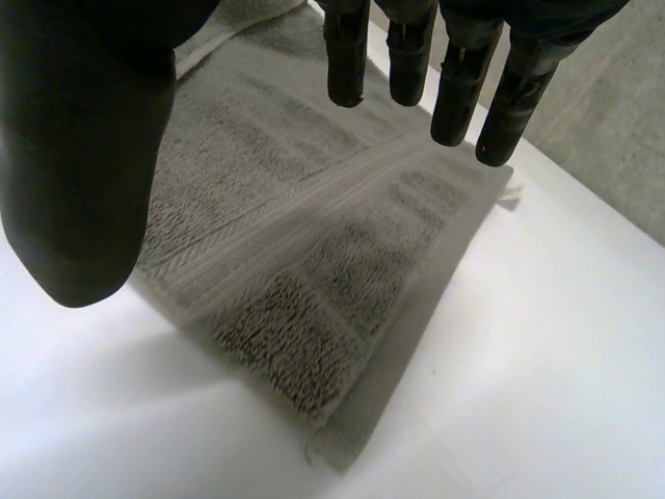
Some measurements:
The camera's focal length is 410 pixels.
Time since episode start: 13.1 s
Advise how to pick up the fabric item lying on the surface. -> Pinch a corner and lift gently.
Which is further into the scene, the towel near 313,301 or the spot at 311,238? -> I think the spot at 311,238.
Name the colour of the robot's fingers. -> Black
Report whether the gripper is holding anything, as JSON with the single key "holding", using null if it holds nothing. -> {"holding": null}
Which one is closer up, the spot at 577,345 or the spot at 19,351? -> It's the spot at 19,351.
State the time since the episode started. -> 13.1 s
